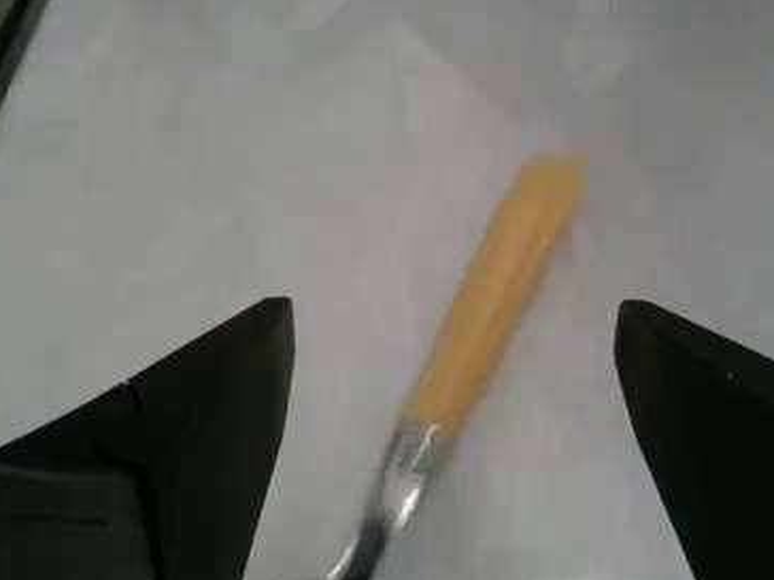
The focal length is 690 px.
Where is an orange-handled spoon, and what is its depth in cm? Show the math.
Position in the image: (496, 298)
Edges: (427, 362), (486, 391)
Size in pixels = √((486 − 427)² + (391 − 362)²) = 66 px
Real size ≈ 1.6 cm
Distance from the camera = focal length × real size ÷ size in pixels = 690 × 1.6 ÷ 66 = 16.7 cm
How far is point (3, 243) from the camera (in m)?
0.203
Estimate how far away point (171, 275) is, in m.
0.196
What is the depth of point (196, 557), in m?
0.068
